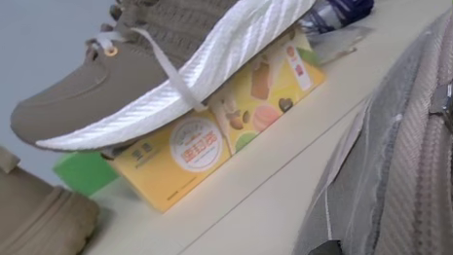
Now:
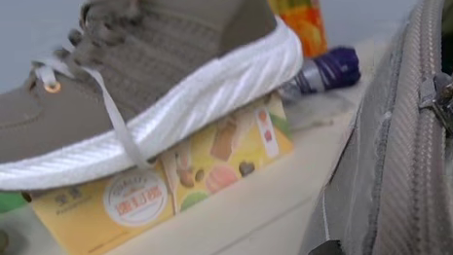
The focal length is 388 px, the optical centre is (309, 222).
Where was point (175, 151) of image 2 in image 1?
[221, 96]
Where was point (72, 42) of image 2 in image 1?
[113, 16]
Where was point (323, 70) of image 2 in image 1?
[337, 5]
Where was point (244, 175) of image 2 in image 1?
[284, 111]
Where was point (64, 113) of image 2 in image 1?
[125, 72]
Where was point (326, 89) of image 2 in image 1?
[343, 24]
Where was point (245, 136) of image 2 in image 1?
[279, 73]
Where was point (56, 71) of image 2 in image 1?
[110, 39]
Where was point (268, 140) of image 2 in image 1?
[300, 74]
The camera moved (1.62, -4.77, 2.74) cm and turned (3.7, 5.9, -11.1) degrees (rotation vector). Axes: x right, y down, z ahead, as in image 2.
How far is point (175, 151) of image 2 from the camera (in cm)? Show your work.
Match in image 1: (221, 96)
Lens distortion: small
Without the rotation = (221, 96) rotated by (-3.7, -5.9, 11.1) degrees = (204, 102)
Shift in y = 102 - 151 = -49 px
Pixels from centre = 102 - 222 = -120 px
Depth = (focal length × move down - pixels from centre × move ahead) / shift = (388 × (-4.77) - (-120) × 2.74) / (-49) = (-1850.76 - (-328.8)) / (-49) = -1521.96 / (-49) = 31.1 cm
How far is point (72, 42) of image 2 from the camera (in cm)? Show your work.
Match in image 1: (113, 16)
Lens distortion: too large to triangulate
Depth ≈ 26.6 cm
